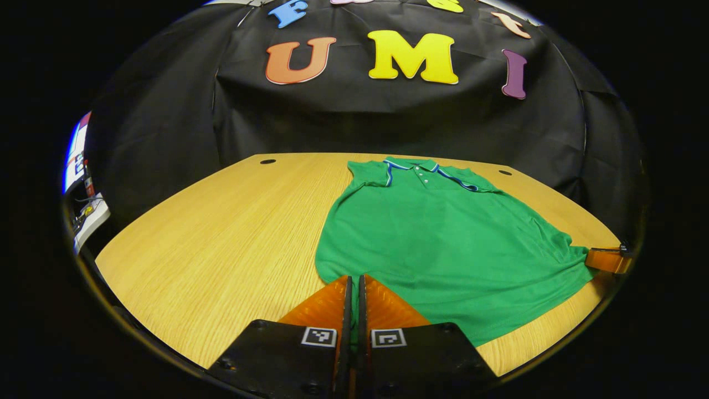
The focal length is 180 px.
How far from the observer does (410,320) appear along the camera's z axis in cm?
7.6

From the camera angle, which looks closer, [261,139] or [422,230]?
[422,230]

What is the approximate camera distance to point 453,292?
12.8cm

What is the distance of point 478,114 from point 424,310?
813 mm

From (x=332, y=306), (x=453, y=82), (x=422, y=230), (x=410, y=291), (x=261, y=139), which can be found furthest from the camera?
(x=261, y=139)

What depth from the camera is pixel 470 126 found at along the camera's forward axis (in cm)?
56.7

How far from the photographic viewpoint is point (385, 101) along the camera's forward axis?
574 millimetres

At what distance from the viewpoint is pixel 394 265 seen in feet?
0.553

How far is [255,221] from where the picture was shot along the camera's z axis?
23.6 cm

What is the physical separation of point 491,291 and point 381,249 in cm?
13.6

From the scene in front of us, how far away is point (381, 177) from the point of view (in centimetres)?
38.3

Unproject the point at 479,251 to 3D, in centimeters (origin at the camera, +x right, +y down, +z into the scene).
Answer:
(15.7, 7.0, 17.2)

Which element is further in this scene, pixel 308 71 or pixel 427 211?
pixel 308 71

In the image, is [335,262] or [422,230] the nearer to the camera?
[335,262]

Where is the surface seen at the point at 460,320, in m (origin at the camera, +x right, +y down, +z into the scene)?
(0.088, 0.112, 0.096)

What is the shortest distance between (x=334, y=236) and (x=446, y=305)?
0.494 feet

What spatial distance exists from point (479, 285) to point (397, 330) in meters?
0.126

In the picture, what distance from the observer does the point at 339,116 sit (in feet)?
2.040

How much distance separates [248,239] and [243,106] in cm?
76.1

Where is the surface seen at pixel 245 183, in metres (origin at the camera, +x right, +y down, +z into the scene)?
(-0.257, -0.051, 0.364)

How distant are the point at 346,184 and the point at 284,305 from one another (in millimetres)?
285

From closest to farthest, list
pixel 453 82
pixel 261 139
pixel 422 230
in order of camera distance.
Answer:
pixel 422 230 < pixel 453 82 < pixel 261 139

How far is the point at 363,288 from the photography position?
11.7 centimetres
